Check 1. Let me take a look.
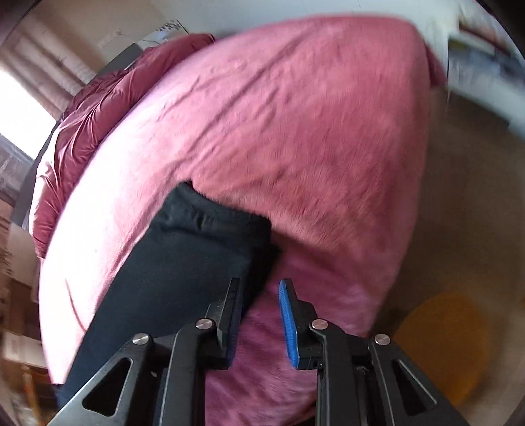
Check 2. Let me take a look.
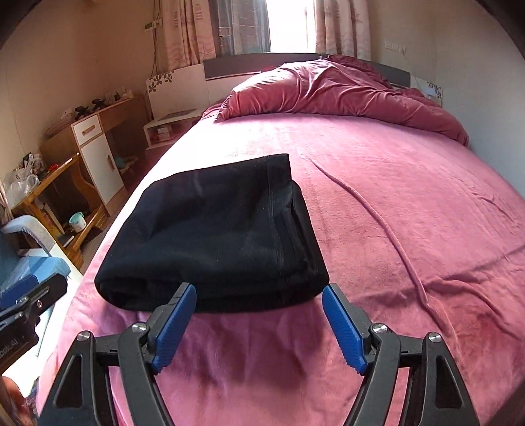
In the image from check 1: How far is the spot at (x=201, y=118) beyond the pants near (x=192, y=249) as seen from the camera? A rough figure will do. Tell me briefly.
15cm behind.
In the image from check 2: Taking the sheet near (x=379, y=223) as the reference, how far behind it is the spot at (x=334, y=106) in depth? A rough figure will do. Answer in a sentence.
It's 61cm deeper.
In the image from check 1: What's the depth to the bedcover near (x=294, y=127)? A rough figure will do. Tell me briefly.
Looks like 21cm.
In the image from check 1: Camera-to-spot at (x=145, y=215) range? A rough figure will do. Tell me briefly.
Close to 25cm.
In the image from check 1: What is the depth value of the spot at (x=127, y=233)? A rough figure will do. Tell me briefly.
Around 25cm.
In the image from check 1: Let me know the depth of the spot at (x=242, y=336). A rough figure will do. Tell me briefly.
About 13cm.
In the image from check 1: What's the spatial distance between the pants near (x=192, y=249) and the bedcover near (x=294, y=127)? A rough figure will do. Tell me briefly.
16cm
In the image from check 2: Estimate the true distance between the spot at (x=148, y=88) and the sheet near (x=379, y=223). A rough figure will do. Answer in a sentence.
I get 201cm.
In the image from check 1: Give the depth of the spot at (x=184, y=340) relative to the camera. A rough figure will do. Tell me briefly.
Depth: 6cm.
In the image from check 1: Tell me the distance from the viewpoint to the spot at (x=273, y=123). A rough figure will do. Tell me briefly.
Looks like 23cm.
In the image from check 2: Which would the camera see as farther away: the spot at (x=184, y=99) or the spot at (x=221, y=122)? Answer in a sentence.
The spot at (x=184, y=99), it's more distant.
